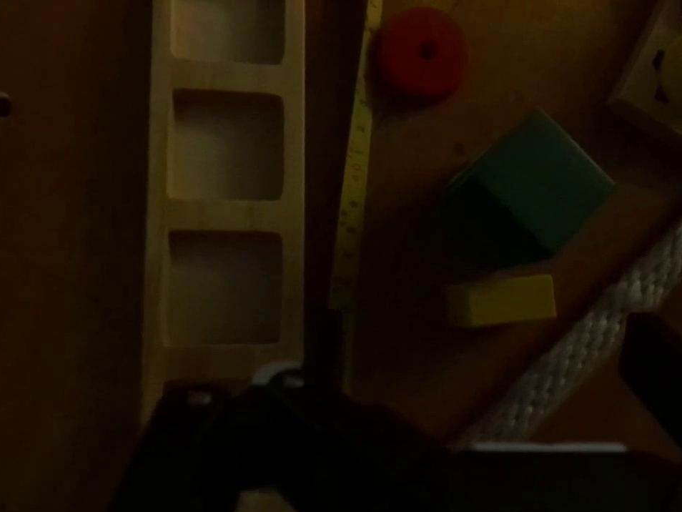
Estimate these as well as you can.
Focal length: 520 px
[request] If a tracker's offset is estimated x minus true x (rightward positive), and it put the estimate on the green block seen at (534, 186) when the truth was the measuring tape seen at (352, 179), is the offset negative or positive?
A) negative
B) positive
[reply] B
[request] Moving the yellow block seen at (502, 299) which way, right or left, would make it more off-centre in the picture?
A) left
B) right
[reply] B
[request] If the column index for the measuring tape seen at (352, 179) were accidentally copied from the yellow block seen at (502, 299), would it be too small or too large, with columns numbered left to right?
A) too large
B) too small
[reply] A
